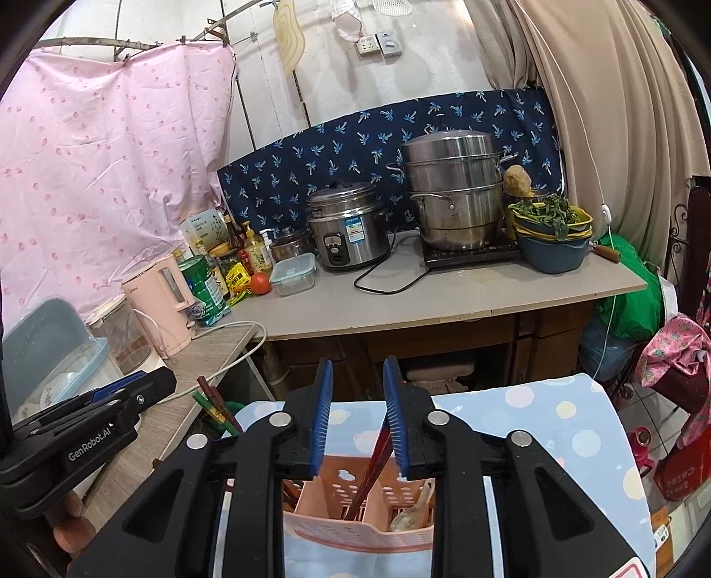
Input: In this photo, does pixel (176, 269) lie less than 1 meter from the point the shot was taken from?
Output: yes
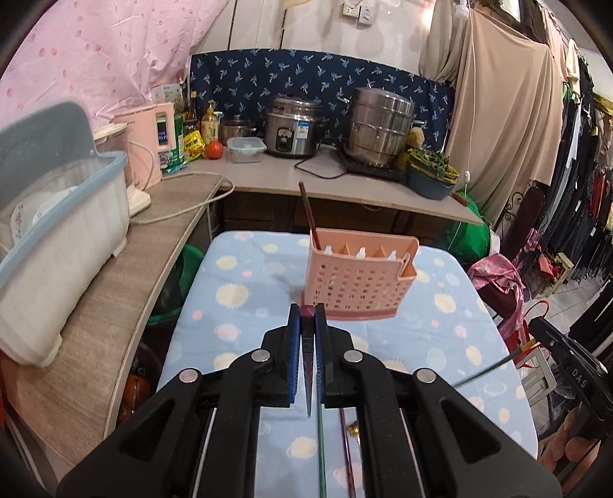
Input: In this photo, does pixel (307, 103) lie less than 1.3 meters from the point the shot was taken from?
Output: yes
